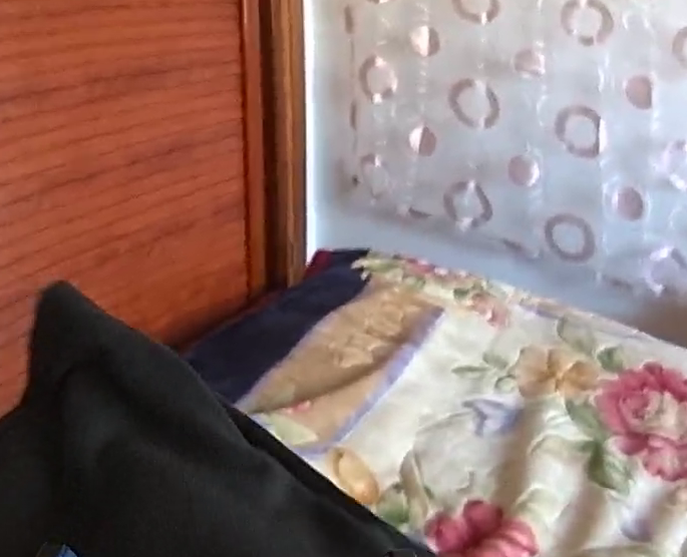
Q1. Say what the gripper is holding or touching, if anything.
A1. No gripper can be clearly seen, so it's unclear whether it is holding or touching anything.

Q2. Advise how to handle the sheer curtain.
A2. Grasp gently and avoid snagging it.

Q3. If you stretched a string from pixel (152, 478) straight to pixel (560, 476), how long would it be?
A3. It's about 26.5 inches.

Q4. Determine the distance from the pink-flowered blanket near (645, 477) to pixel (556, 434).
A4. roughly 5.6 inches

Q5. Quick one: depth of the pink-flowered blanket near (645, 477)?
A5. Roughly 28.6 inches from the viewpoint.

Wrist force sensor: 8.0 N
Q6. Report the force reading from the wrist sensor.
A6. The wrist force sensor reads 8.0 N.

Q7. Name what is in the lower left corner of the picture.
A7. It is a piece of black fabric.

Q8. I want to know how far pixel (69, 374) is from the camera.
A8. Looks like 8.7 inches.

